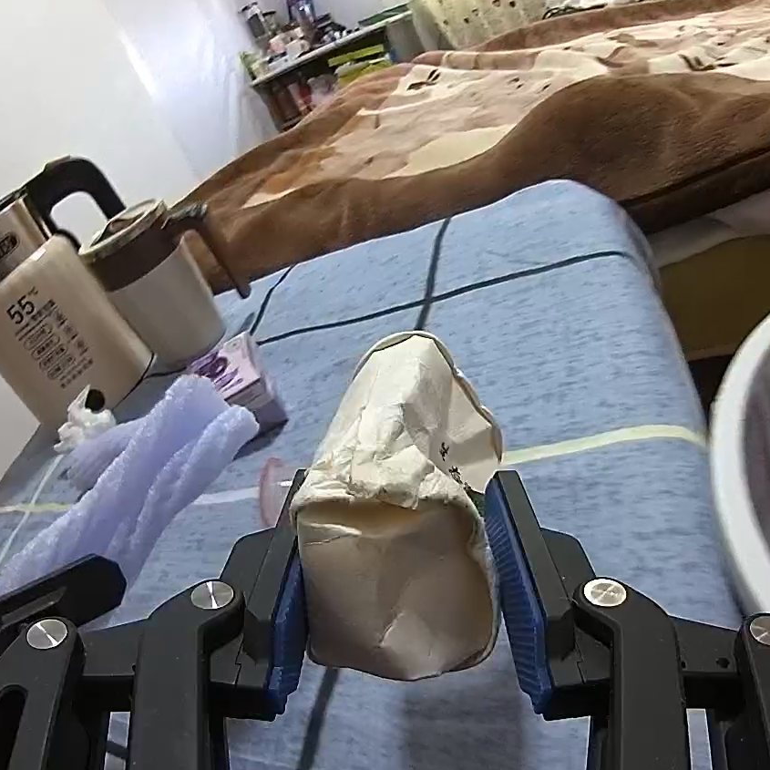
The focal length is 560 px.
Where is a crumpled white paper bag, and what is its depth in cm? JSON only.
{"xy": [406, 521], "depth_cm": 8.9}
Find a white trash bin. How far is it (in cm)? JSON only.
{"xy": [734, 467], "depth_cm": 18.0}
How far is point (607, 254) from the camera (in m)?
0.339
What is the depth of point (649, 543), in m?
0.178
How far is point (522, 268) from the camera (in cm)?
36.3
